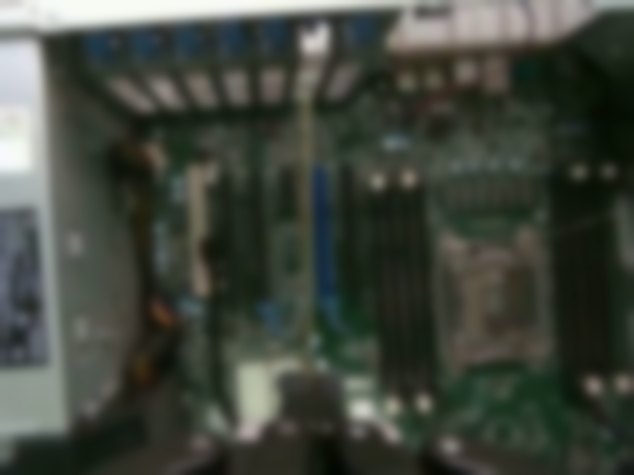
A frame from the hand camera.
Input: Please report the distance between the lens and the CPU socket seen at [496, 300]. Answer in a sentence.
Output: The CPU socket seen at [496, 300] sits 37.2 centimeters from the camera.
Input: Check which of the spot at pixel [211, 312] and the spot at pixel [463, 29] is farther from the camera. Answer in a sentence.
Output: As for the spot at pixel [211, 312] and the spot at pixel [463, 29], the farther away is the spot at pixel [211, 312].
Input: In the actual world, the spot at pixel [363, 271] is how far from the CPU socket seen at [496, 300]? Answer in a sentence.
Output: A straight line from the spot at pixel [363, 271] to the CPU socket seen at [496, 300] would be 9.4 centimeters long.
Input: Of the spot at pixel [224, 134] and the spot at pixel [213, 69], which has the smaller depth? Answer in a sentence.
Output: Of the spot at pixel [224, 134] and the spot at pixel [213, 69], nearest the camera position is the spot at pixel [213, 69].
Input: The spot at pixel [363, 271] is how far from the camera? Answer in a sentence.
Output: The spot at pixel [363, 271] has a depth from the camera of 36.4 centimeters.
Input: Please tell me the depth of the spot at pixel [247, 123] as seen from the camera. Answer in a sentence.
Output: The z-distance from the camera to the spot at pixel [247, 123] is 35.5 centimeters.
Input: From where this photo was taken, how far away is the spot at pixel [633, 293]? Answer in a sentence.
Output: The camera sees the spot at pixel [633, 293] at a depth of 37.4 centimeters.
